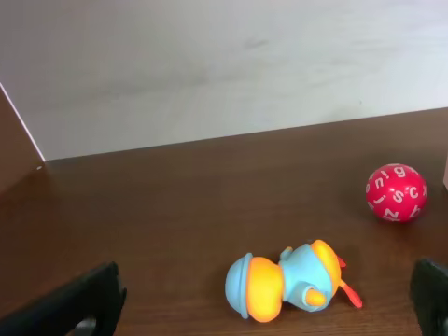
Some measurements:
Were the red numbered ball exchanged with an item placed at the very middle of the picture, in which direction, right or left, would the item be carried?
Right.
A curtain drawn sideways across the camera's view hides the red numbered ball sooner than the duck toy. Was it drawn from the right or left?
Right.
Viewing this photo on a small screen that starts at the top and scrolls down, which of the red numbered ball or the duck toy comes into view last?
The duck toy.
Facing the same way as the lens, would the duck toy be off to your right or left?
Right.
